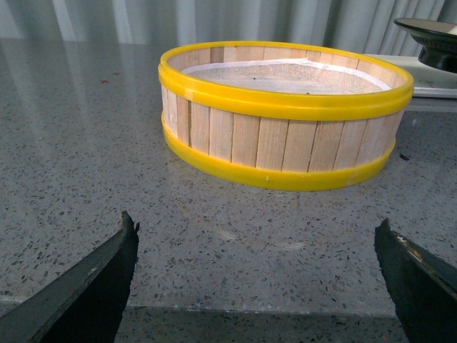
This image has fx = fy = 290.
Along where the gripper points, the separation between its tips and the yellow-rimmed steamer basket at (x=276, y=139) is 9.0 centimetres.
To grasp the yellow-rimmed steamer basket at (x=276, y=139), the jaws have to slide right.
